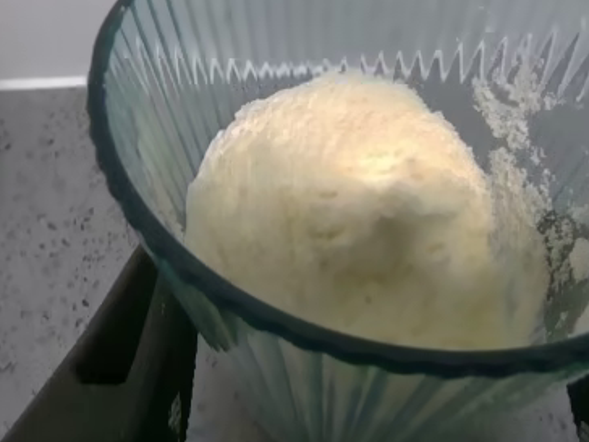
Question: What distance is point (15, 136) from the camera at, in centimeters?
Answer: 22.9 cm

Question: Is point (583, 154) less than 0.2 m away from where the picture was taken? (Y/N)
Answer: Y

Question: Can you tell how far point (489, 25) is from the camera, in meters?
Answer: 0.119 m

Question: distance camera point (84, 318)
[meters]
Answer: 0.183 m

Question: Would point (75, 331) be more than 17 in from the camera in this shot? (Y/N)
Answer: N

